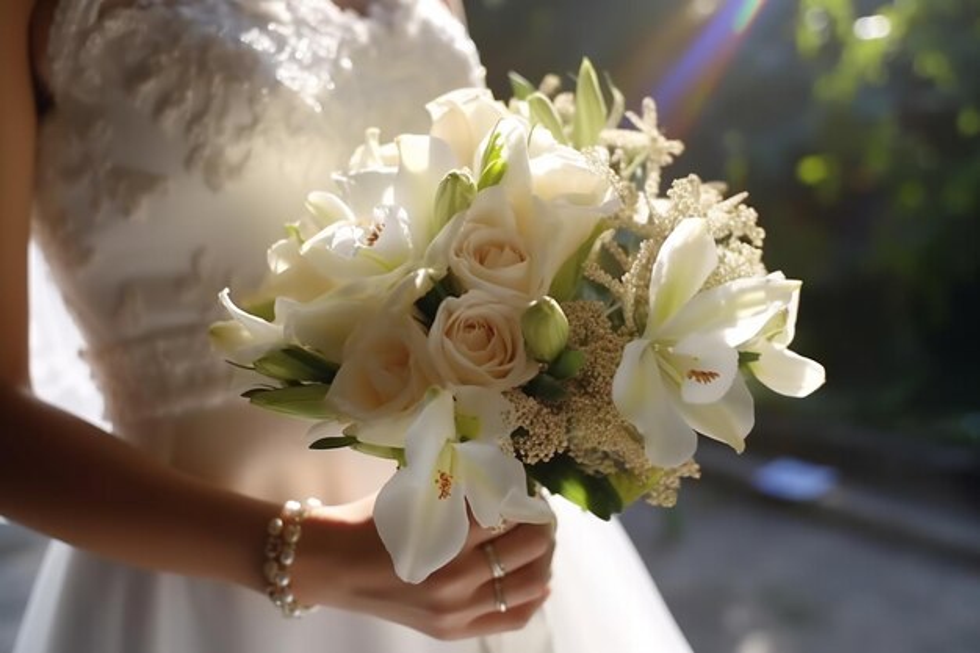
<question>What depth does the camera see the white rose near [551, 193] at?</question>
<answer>692 millimetres</answer>
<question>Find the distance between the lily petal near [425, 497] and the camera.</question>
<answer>660 millimetres</answer>
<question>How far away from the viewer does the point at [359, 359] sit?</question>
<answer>671 millimetres</answer>
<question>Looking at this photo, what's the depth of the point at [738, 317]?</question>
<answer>677 millimetres</answer>
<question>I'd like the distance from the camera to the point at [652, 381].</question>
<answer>665 millimetres</answer>
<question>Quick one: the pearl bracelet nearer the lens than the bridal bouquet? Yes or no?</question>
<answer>no</answer>
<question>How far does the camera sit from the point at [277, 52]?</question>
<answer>914 millimetres</answer>
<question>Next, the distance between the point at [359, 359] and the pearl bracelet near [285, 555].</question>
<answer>169 millimetres</answer>
